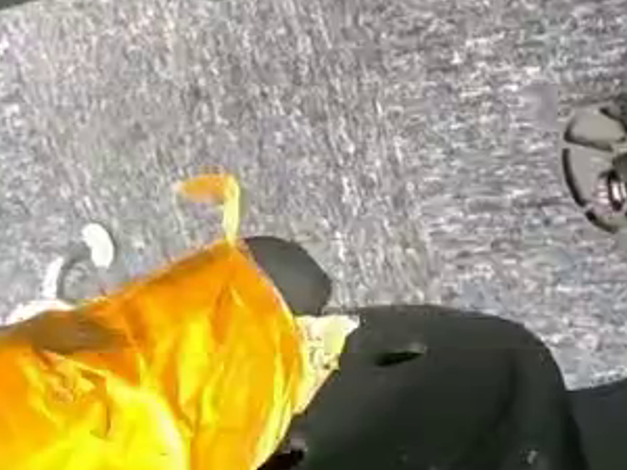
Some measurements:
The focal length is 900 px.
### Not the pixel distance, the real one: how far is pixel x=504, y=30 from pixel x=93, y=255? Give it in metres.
Estimated: 0.440m.

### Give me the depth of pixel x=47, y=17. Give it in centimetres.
Roughly 70.8cm from the viewpoint.

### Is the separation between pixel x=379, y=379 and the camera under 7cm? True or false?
false

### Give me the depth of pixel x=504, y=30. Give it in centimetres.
48.2cm or so.

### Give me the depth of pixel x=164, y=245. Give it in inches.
Looks like 28.5in.

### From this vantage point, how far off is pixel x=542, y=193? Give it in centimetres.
I'd estimate 50.4cm.

